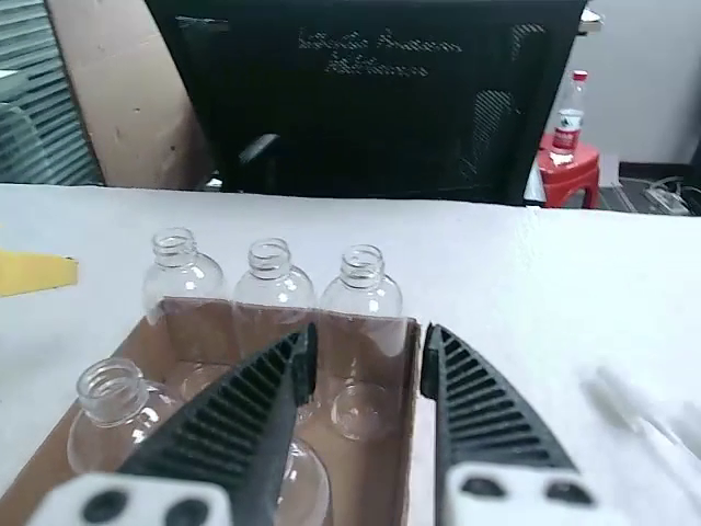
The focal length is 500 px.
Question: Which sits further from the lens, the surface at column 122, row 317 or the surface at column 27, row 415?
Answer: Of the surface at column 27, row 415 and the surface at column 122, row 317, the one sitting further away is the surface at column 122, row 317.

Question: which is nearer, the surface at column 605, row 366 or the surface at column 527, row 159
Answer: Measured from the camera, the closer of the surface at column 605, row 366 and the surface at column 527, row 159 is the surface at column 605, row 366.

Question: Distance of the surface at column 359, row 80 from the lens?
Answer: The distance from the camera to the surface at column 359, row 80 is 0.572 metres.

